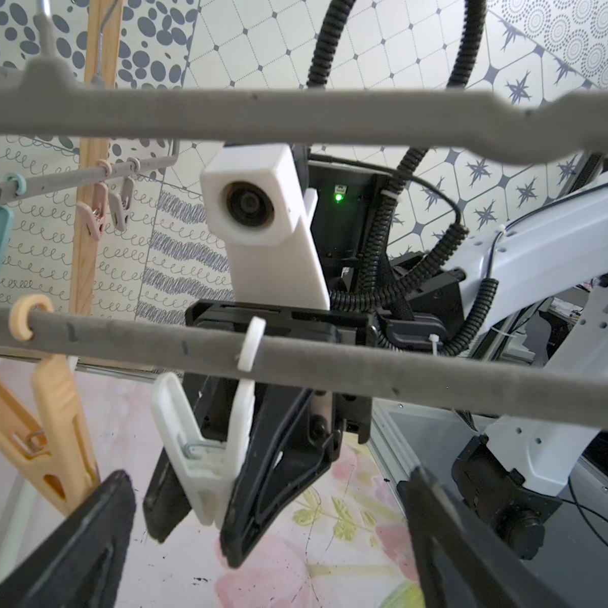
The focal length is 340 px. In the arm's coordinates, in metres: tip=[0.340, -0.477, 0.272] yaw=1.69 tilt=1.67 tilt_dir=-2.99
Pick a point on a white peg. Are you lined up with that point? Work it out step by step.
White peg: pixel (200, 474)
Where the gripper would land if it went straight down: (253, 532)
Offset right in the picture ~ -0.019 m
Offset up in the picture ~ 0.012 m
Picture right, in the arm's axes = (cos(yaw), sin(yaw)) = (cos(1.69), sin(1.69)) = (-0.119, 0.993)
Picture up, in the arm's axes = (-sin(yaw), cos(yaw)) = (-0.993, -0.119)
Move = offset right * picture right + offset up * picture up = -0.019 * (-0.119, 0.993) + 0.012 * (-0.993, -0.119) = (-0.010, -0.020) m
Target = tip + move = (0.340, -0.477) + (-0.010, -0.020) = (0.330, -0.497) m
Length of the move = sqrt((-0.010)**2 + (-0.020)**2) = 0.022 m
Lined up (within 0.02 m)? 0.022 >= 0.02, so no
